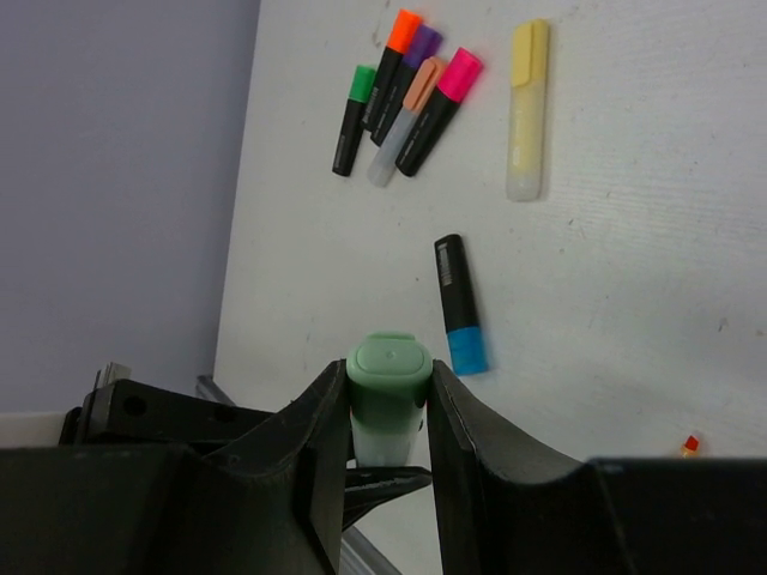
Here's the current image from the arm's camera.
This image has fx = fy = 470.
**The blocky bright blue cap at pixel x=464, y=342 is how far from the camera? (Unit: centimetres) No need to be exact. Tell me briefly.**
33 centimeters.

